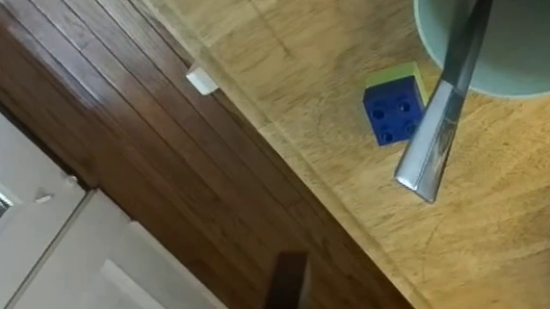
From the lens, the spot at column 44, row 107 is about 1.7 m away.
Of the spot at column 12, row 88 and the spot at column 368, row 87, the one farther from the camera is the spot at column 12, row 88.
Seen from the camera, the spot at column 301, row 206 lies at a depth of 1.7 m.
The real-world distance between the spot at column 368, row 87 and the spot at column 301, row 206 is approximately 1.3 m.
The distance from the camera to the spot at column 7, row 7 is 1.6 m.
